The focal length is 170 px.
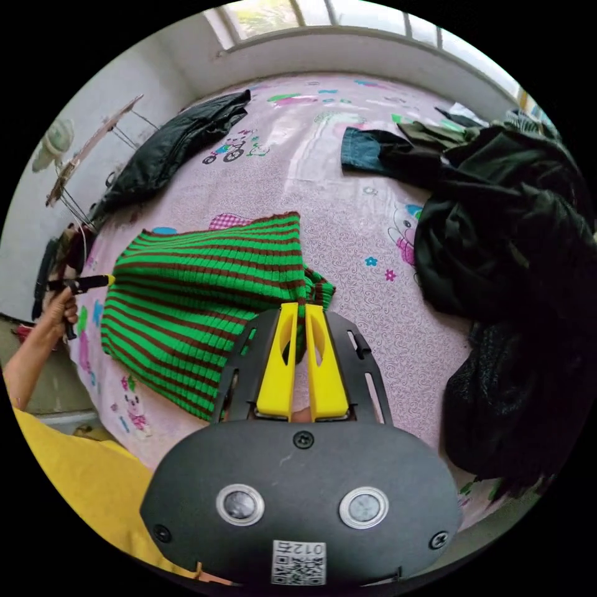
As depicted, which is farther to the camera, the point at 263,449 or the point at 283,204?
the point at 283,204

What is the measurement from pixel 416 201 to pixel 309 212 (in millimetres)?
214

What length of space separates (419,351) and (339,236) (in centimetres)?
21.0

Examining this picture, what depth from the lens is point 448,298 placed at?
0.199m

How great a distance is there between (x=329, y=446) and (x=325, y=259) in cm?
24.0

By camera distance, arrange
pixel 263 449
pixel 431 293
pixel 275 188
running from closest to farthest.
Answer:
pixel 263 449
pixel 431 293
pixel 275 188

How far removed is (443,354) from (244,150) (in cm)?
63.6

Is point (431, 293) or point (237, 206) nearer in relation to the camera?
point (431, 293)

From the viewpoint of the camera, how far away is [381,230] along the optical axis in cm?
24.9

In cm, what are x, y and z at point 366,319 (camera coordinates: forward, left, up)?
(22.1, -9.1, -2.2)

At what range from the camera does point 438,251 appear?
0.211 meters

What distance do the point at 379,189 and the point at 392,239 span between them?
11.6 centimetres

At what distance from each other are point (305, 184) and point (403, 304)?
27.8 centimetres

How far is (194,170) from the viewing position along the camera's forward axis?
37.8 cm

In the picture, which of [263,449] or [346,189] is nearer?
[263,449]

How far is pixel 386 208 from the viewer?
257 millimetres

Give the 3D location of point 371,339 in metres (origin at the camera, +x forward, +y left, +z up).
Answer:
(0.214, -0.097, -0.048)

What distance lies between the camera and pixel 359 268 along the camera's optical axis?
240 mm

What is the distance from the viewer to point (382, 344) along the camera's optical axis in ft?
0.701

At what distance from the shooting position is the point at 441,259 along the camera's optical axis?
8.21 inches

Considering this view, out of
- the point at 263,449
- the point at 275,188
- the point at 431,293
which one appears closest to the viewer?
the point at 263,449

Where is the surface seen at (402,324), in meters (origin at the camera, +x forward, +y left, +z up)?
(0.219, -0.146, -0.030)

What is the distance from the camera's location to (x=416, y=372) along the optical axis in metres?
0.205
